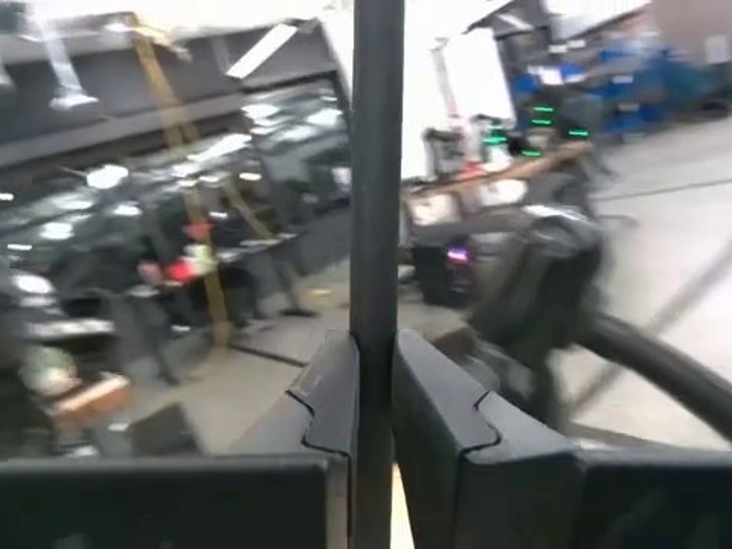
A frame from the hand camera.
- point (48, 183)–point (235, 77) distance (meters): 1.80
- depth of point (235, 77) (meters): 4.30
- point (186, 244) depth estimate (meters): 3.95
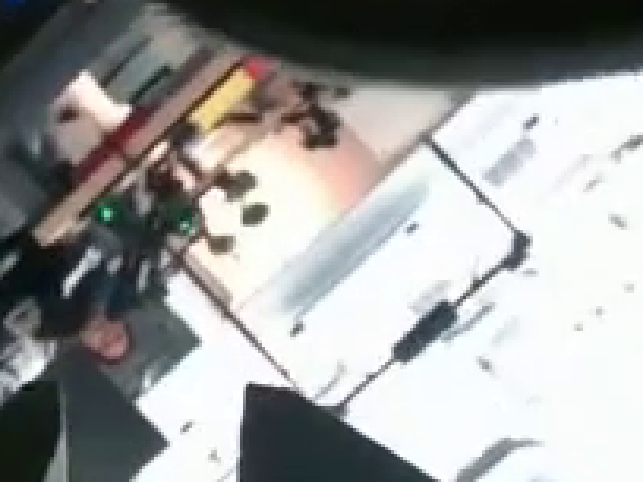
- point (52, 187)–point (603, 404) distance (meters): 2.30
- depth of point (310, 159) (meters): 3.45
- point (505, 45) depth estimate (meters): 0.20
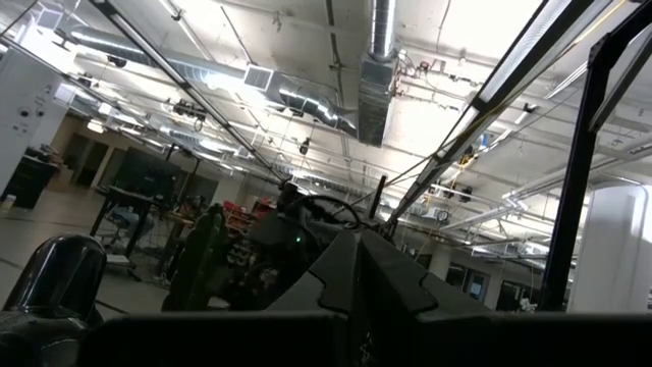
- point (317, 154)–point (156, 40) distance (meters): 2.43
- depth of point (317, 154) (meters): 4.88
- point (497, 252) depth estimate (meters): 4.41
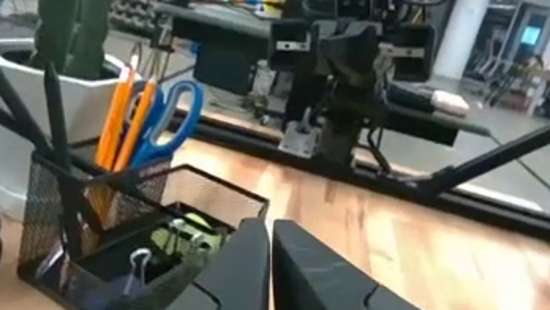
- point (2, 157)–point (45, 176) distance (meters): 0.10
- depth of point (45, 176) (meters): 0.38
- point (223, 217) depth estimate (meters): 0.51
